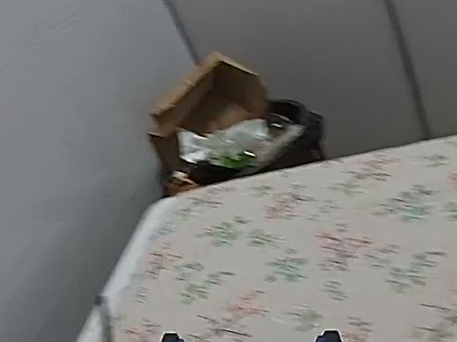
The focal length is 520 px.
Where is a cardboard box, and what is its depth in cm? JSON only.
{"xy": [220, 93], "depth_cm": 88.5}
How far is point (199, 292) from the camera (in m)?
0.503
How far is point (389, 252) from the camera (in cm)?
44.3
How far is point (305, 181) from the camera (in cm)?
57.7
